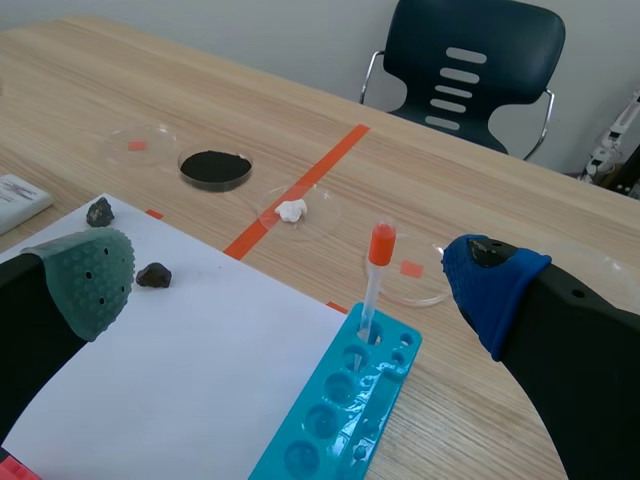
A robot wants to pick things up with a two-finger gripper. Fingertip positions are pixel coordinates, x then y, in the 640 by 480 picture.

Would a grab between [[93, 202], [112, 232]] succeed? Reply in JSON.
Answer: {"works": true}

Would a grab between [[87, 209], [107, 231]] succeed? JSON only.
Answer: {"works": true}

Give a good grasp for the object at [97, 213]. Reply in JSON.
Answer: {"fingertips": [[68, 232], [131, 205]]}

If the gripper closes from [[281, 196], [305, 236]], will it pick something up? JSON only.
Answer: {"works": true}

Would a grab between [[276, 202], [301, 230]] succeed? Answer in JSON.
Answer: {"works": true}

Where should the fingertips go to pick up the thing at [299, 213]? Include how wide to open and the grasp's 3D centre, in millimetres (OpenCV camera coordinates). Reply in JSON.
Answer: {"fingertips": [[266, 212], [315, 216]], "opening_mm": 53, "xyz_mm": [-39, -25, 427]}

